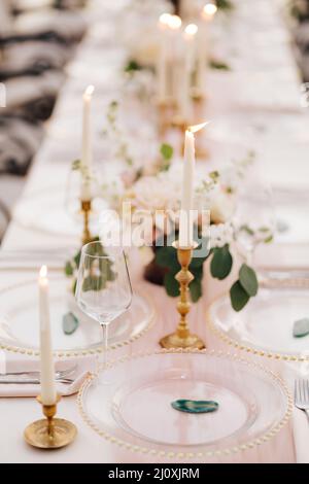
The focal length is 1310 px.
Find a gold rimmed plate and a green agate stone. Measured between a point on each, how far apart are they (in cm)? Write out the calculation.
Gold rimmed plate: at (186, 377), depth ≈ 216.0 cm
Green agate stone: at (195, 406), depth ≈ 208.7 cm
Gap across the image ≈ 4.0 cm
Depth gap = 216.0 - 208.7 = 7.3 cm
Distance = √(gap across the image² + depth gap²) = √(4.0² + 7.3²) = 8.3 cm
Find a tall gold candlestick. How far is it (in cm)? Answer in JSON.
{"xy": [183, 306], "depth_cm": 226.5}
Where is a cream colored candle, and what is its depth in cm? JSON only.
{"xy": [45, 342], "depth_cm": 190.5}
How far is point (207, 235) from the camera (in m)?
2.35
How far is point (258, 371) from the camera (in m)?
2.14
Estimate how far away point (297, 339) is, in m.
2.32
